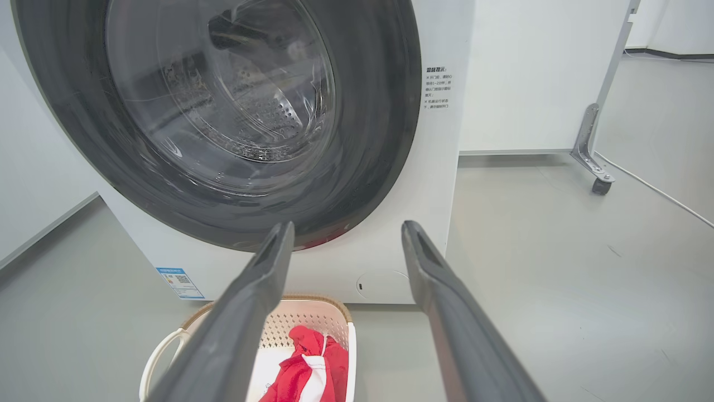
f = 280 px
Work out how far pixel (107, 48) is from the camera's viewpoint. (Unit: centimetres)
~32 centimetres.

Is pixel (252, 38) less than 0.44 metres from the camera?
Yes.

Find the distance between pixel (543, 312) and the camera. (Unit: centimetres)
~54 centimetres.

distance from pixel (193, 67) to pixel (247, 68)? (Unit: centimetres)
~7 centimetres.

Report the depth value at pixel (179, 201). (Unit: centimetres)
~42 centimetres.

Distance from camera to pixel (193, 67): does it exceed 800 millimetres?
No.

